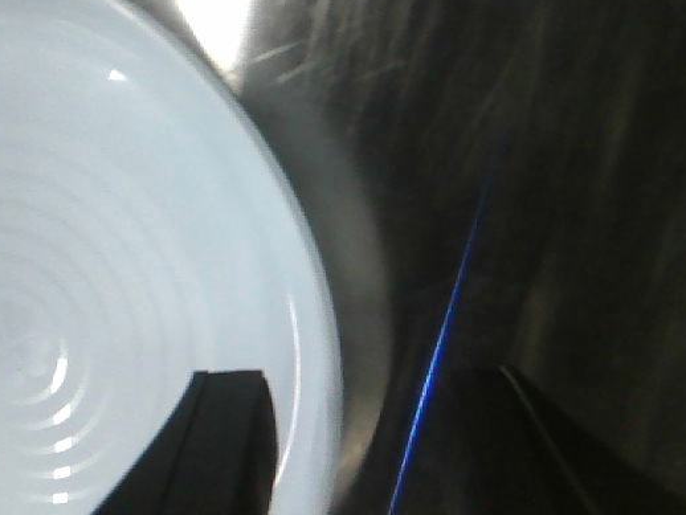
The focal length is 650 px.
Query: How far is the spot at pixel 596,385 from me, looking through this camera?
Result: 0.152 m or so.
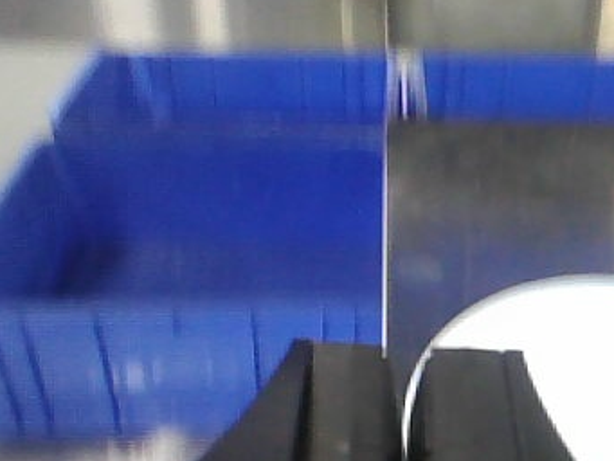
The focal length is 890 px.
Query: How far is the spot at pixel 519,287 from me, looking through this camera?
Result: 0.448 m or so.
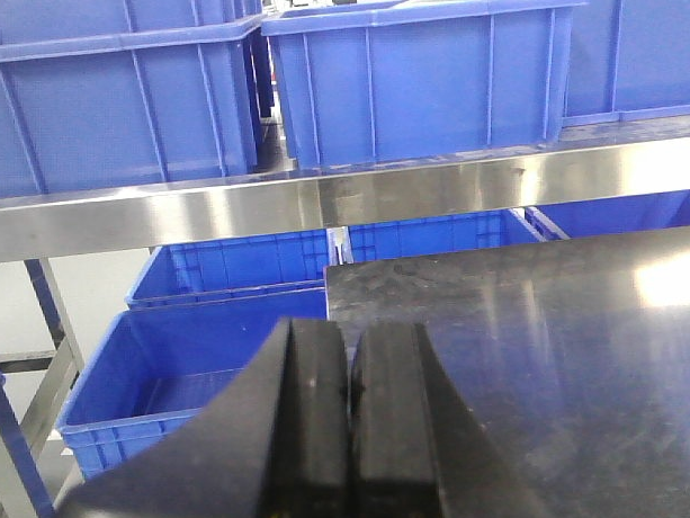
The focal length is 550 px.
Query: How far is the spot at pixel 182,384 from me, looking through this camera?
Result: 1.181 m or so.
